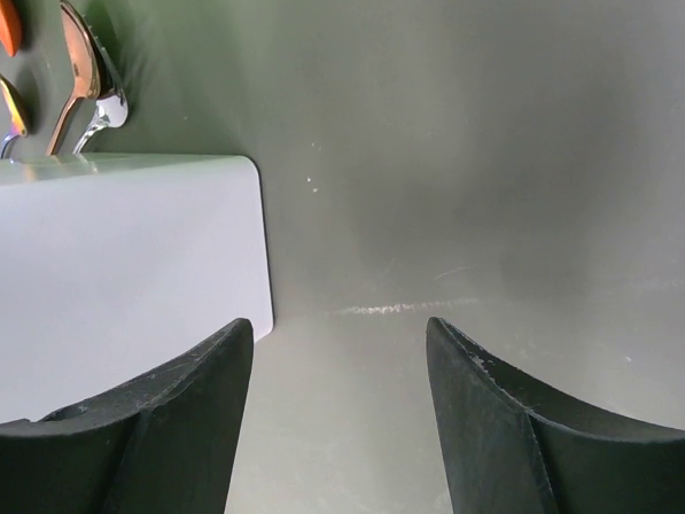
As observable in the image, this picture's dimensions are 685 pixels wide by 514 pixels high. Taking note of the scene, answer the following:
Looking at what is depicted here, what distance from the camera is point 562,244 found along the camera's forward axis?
0.486 ft

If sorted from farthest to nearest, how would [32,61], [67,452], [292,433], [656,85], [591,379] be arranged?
[32,61] → [292,433] → [591,379] → [656,85] → [67,452]

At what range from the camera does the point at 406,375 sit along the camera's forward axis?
198 millimetres

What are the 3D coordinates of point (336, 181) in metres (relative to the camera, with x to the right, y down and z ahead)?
(-0.002, -0.031, 0.189)

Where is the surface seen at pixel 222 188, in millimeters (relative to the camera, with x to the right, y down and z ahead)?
(-50, -29, 190)

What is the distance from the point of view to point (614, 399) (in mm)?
153

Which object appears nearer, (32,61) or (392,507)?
(392,507)

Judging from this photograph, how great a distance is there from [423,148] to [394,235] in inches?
1.43

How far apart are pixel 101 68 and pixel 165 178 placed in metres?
0.110

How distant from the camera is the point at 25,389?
0.133 m

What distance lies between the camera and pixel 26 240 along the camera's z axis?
0.128 meters

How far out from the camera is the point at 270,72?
0.627 ft

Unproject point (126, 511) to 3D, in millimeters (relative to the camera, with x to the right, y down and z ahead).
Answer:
(-31, 37, 64)

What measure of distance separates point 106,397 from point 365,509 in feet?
0.648

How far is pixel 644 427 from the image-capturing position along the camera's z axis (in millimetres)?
67

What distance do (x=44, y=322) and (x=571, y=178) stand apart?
0.555ft

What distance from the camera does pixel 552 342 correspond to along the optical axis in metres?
0.159

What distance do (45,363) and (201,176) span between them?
8.6 cm

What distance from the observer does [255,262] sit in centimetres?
21.1

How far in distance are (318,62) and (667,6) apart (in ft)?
0.371

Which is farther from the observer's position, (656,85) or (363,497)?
(363,497)

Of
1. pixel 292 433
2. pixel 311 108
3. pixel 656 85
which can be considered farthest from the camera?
pixel 292 433

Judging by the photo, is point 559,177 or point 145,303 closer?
point 559,177
